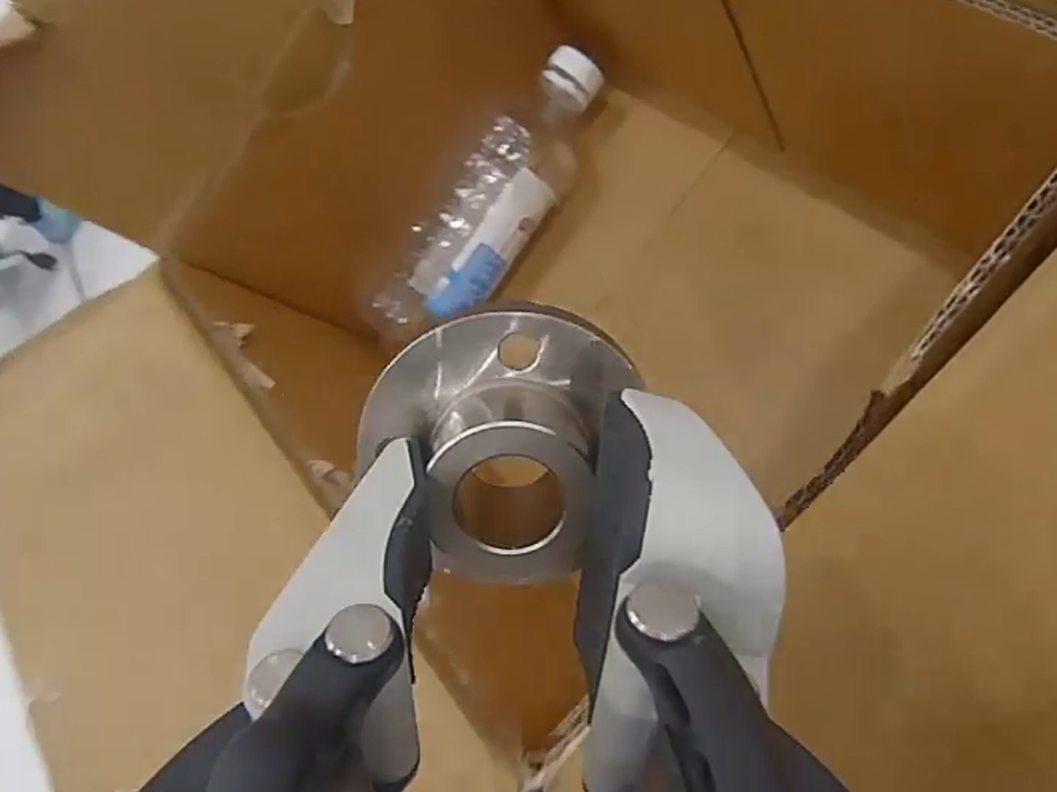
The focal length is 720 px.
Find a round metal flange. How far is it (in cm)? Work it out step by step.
Pixel: (503, 393)
Edge pixels: (444, 568), (531, 305)
Apparent size = sqrt((531 - 444)^2 + (568 - 305)^2) = 277 px
Physical size: about 4.9 cm
Distance = focal length * physical size / apparent size = 720 * 4.9 / 277 = 12.7 cm
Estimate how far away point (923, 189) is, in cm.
27.5
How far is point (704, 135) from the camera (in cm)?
37.3
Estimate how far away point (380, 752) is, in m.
0.085
